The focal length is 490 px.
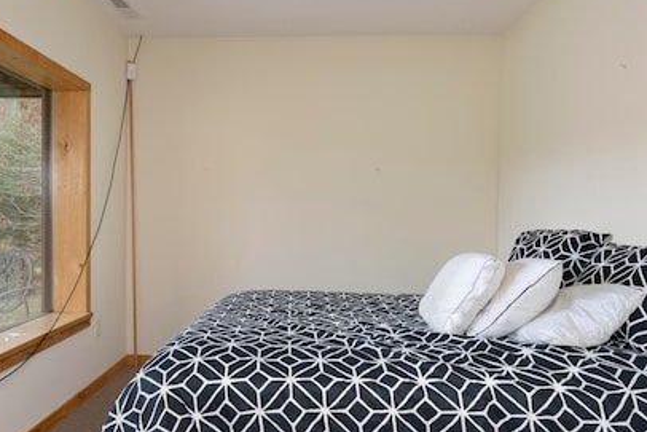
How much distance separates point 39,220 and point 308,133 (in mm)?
1850

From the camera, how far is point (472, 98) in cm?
360

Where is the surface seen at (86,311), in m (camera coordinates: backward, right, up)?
(-2.83, -1.43, -0.57)

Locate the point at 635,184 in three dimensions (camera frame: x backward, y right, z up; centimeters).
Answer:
(-221, 131, 14)

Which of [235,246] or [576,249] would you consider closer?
[576,249]

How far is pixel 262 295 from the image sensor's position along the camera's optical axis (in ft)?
8.62

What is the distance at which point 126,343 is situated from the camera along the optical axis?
11.4ft

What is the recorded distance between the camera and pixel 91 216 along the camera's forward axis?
9.51 feet

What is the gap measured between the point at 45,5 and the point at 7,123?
2.05 feet

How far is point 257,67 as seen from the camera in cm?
351

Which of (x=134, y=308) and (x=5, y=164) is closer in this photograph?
(x=5, y=164)

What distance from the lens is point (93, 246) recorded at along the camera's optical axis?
2.93m

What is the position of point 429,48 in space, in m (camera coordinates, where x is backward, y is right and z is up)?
(-3.57, 0.73, 1.19)

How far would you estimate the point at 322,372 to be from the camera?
1529mm

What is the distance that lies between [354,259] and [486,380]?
207cm

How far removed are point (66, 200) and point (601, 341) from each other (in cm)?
273

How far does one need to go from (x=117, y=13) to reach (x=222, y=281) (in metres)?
1.92

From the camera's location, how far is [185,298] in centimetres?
350

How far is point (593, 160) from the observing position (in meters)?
2.52

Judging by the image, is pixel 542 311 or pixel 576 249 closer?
pixel 542 311

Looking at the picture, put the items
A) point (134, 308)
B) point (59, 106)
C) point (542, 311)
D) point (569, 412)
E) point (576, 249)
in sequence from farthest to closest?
point (134, 308) > point (59, 106) > point (576, 249) > point (542, 311) > point (569, 412)

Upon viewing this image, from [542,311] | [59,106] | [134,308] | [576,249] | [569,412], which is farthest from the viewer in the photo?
[134,308]

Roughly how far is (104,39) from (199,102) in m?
0.75
